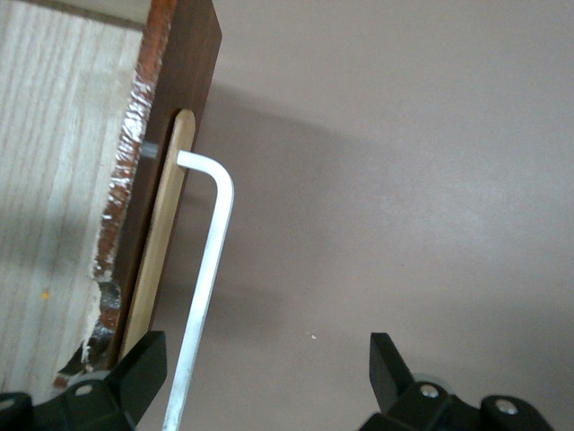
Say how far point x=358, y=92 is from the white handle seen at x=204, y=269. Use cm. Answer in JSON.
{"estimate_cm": 24.4}
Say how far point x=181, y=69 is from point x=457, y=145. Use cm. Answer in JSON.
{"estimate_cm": 26.3}
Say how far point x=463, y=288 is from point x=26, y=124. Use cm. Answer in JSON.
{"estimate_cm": 35.7}
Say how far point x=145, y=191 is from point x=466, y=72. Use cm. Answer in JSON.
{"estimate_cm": 31.1}
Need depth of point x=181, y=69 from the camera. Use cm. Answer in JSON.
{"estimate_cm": 15.5}
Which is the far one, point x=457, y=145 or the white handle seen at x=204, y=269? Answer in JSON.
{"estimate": "point x=457, y=145"}
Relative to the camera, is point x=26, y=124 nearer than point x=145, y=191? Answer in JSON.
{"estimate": false}
